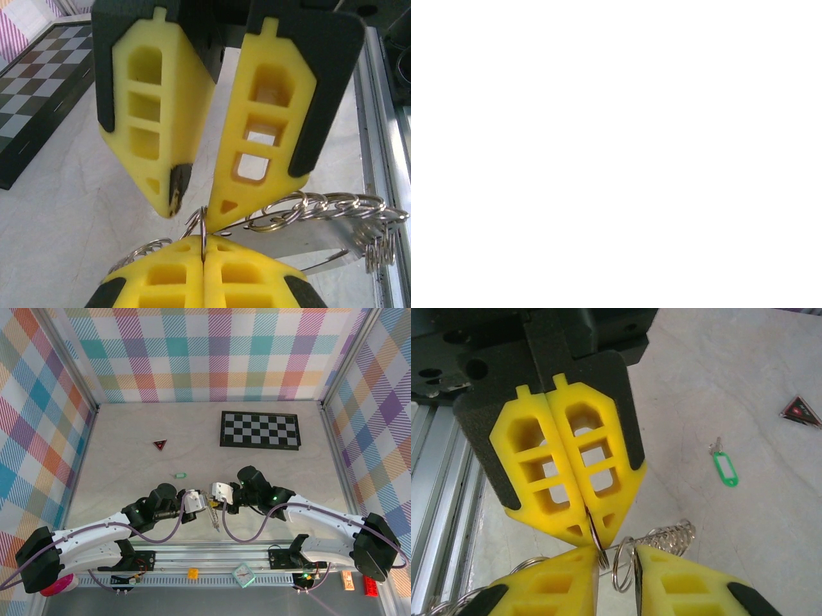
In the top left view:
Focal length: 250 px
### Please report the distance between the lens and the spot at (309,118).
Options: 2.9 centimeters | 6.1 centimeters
6.1 centimeters

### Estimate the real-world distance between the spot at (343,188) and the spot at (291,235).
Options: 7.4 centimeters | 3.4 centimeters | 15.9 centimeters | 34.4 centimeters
15.9 centimeters

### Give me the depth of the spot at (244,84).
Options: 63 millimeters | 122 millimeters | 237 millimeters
63 millimeters

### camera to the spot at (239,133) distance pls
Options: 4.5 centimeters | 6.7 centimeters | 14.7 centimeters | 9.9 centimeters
6.7 centimeters

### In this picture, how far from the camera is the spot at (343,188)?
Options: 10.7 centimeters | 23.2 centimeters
23.2 centimeters

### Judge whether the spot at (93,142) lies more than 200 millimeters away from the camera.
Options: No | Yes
Yes

